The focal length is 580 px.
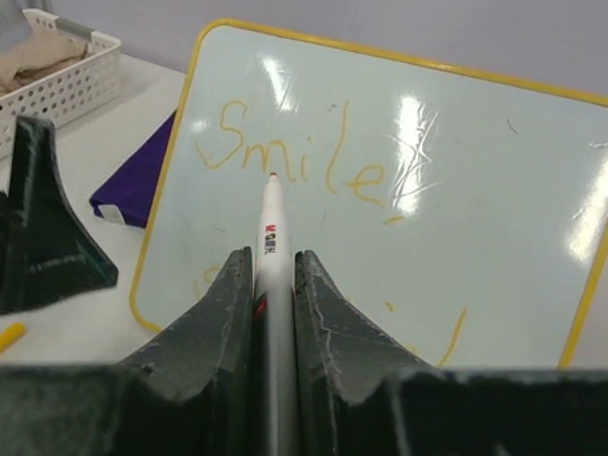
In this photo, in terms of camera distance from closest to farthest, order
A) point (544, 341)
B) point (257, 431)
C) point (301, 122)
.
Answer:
1. point (257, 431)
2. point (544, 341)
3. point (301, 122)

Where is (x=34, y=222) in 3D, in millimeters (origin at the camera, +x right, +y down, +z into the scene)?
(-138, -3, 289)

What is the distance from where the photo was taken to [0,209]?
0.929 feet

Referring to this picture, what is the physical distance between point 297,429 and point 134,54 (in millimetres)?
967

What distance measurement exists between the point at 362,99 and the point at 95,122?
19.33 inches

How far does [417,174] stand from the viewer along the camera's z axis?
0.43 m

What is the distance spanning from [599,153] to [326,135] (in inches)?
7.48

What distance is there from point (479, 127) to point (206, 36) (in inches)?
9.43

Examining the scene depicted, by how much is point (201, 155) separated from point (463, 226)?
223 millimetres

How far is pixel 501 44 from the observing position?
67.7 cm

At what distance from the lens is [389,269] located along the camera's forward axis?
436 millimetres

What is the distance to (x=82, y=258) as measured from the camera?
33.0 centimetres

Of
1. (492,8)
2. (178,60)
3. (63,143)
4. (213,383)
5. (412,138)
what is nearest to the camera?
(213,383)

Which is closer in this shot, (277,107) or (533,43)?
(277,107)

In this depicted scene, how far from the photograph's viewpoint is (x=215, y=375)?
0.241 feet

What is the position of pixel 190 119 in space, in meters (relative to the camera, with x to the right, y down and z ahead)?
(-0.099, -0.094, 0.493)

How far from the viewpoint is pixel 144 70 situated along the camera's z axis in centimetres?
91.1

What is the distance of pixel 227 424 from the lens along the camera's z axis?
0.08 m

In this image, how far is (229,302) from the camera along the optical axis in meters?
0.10

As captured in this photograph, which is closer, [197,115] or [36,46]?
[197,115]

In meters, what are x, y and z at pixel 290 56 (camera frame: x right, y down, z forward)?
(-0.011, -0.138, 0.459)

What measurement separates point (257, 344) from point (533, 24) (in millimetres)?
651

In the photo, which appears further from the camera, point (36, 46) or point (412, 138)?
point (36, 46)
